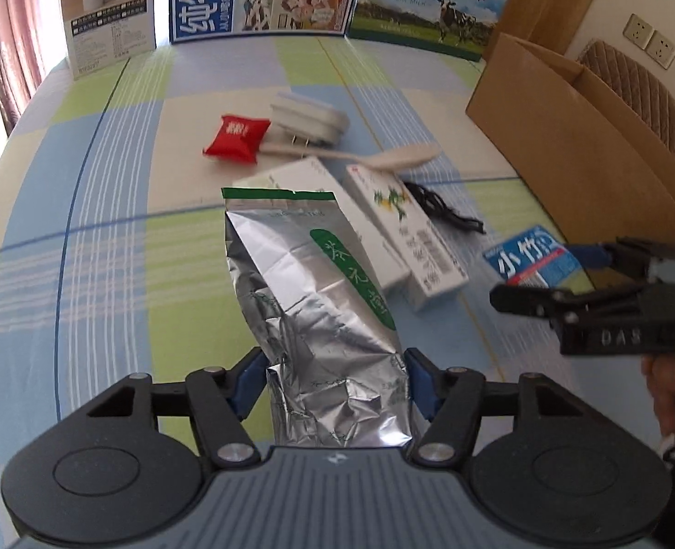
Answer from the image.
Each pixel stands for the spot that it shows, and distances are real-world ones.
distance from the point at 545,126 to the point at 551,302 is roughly 24.4 centimeters
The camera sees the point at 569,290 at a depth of 15.0 centimeters.
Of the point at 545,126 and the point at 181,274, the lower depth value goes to the point at 181,274.
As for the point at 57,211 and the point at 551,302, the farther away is the point at 57,211.
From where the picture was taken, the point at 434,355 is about 21.7 centimeters away.
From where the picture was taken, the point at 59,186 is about 22.5 centimeters away.
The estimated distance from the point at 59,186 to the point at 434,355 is 34.1 centimeters.
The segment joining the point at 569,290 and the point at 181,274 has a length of 23.5 centimeters.
